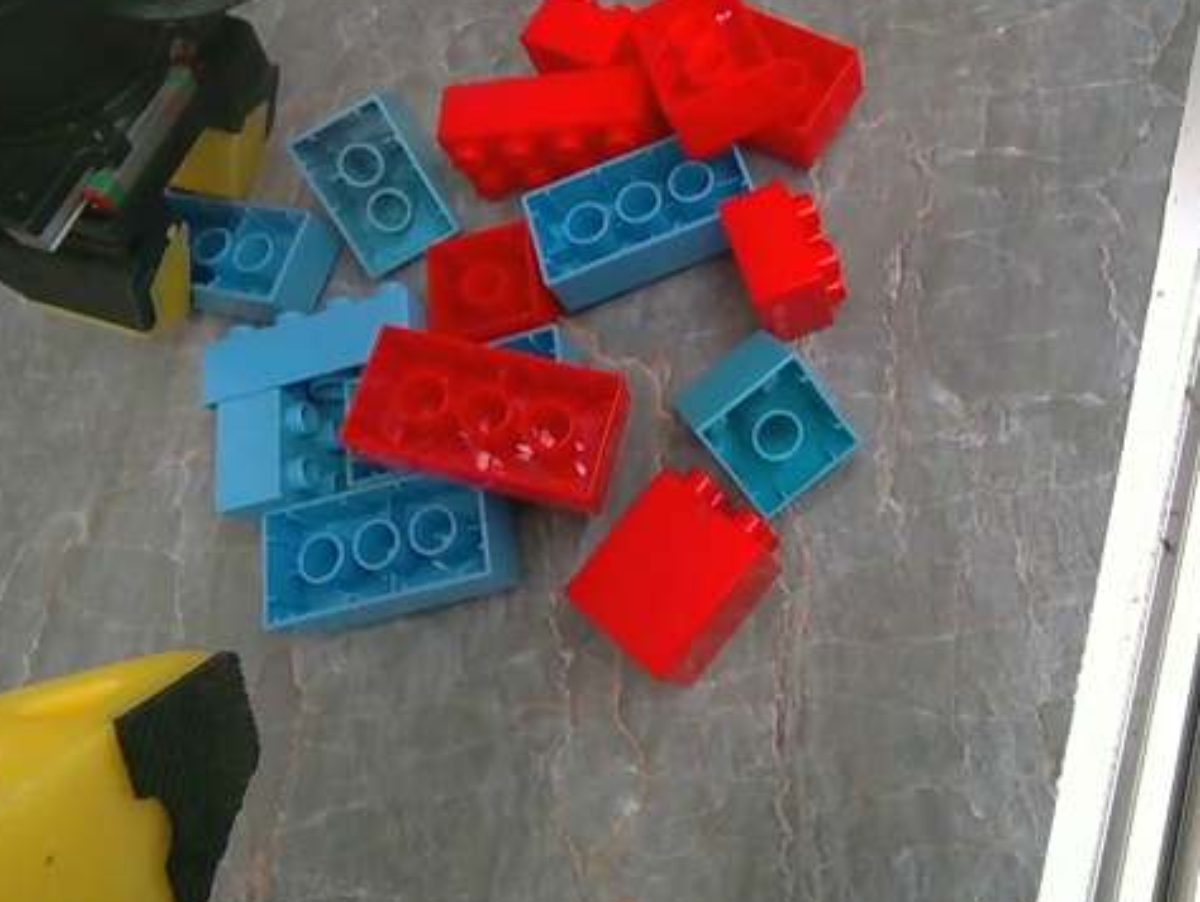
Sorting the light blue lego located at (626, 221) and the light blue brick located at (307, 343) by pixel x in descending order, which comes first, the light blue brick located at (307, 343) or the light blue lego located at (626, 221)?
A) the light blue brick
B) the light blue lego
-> B
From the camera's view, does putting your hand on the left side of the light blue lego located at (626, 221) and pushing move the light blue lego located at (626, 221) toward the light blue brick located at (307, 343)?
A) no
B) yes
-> A
